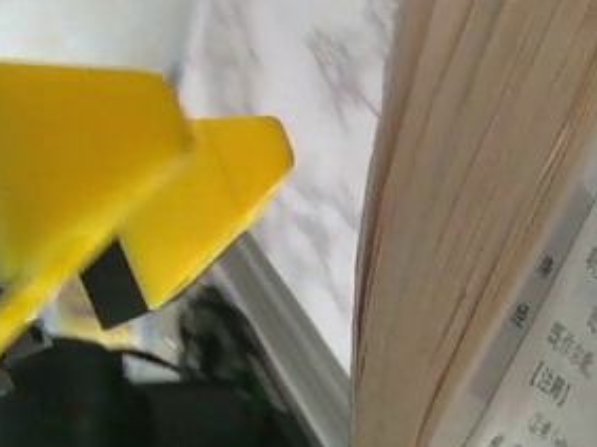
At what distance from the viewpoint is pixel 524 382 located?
0.127 m

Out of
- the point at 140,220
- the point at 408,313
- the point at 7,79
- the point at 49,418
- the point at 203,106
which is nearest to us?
the point at 408,313

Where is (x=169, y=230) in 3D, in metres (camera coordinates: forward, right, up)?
(0.236, -0.036, -0.002)

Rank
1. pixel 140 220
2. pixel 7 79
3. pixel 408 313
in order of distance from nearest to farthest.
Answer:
pixel 408 313 → pixel 7 79 → pixel 140 220

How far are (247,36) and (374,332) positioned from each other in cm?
42.8

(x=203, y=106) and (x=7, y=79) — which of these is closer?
(x=7, y=79)

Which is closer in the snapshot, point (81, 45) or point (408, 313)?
point (408, 313)

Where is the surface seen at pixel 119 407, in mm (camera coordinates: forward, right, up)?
(377, -80, -83)

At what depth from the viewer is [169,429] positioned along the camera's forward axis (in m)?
0.397

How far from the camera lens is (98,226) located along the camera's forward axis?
0.123m

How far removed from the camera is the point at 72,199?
12.1cm

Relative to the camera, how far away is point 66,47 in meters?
0.614

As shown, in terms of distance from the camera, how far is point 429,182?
0.085m

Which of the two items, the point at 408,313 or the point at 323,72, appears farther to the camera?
the point at 323,72

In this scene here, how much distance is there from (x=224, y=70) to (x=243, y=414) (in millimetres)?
214

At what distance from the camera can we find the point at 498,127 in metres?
0.092

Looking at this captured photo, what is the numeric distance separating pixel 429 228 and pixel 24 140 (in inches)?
2.46

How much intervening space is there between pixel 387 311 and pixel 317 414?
0.323m

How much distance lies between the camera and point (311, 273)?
16.00 inches

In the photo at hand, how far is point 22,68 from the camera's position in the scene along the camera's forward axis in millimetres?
122

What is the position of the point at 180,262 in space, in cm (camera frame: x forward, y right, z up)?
(23.7, -3.3, -1.1)

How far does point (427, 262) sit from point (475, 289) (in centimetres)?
1.1
